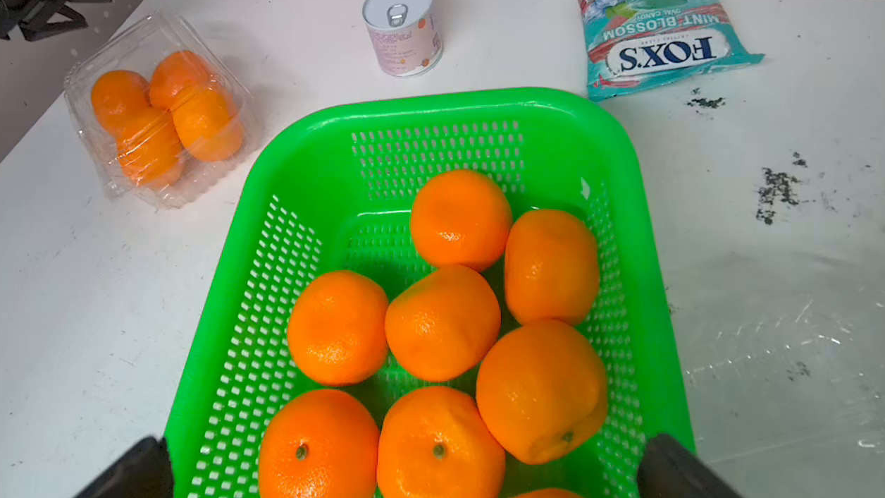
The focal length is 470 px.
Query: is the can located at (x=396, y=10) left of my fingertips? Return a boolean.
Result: true
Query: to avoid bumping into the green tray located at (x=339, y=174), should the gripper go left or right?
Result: right
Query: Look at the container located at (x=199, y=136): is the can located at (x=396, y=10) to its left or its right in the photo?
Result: right
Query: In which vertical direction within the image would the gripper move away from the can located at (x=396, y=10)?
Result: down
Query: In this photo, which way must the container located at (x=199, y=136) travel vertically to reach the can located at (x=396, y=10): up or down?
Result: up
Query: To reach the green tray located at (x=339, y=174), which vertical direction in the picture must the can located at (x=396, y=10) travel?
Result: down
